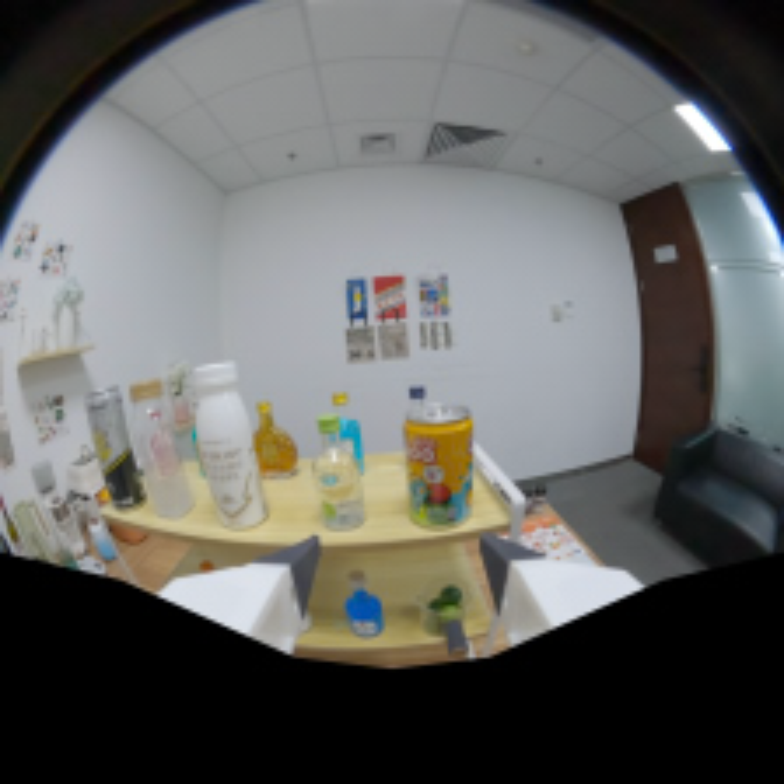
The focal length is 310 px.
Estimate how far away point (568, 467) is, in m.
2.280
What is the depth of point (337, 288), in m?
1.945
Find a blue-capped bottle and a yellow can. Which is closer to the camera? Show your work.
Blue-capped bottle: at (362, 610), depth ≈ 26.3 cm
Yellow can: at (439, 463), depth ≈ 21.8 cm
Depths: 21.8 < 26.3
Closer to the camera: yellow can
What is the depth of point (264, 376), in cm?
201.5
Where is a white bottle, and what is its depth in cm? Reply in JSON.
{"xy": [229, 449], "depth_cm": 22.4}
